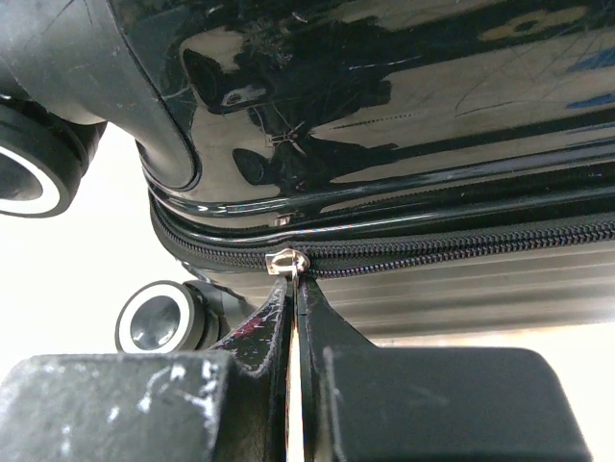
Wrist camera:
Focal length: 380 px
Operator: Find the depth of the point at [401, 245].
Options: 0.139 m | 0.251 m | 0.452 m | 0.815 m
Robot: 0.139 m
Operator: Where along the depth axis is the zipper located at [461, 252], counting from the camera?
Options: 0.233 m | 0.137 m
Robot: 0.137 m
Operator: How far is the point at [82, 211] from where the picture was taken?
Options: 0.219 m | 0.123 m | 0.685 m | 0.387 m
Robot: 0.387 m
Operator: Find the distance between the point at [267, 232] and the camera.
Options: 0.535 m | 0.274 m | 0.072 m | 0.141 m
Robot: 0.141 m
